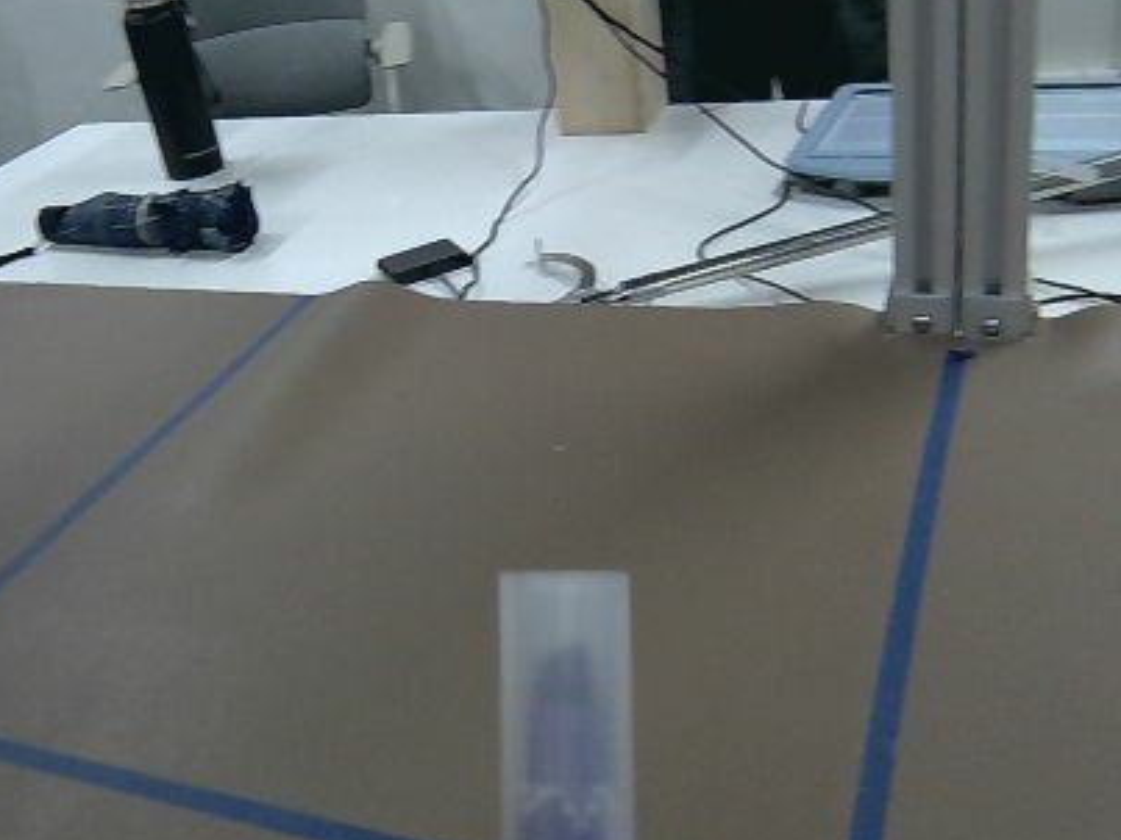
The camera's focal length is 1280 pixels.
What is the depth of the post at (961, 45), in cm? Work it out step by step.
Physical size ≈ 6.1 cm
Edges: (891, 45), (1036, 45)
Size in pixels = 1036 − 891 = 145 px
Depth = focal length × physical size ÷ size in pixels = 1280 × 6.1 ÷ 145 = 53.8 cm
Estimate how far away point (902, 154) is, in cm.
61.1
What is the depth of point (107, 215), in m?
1.268
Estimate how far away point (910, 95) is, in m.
0.596
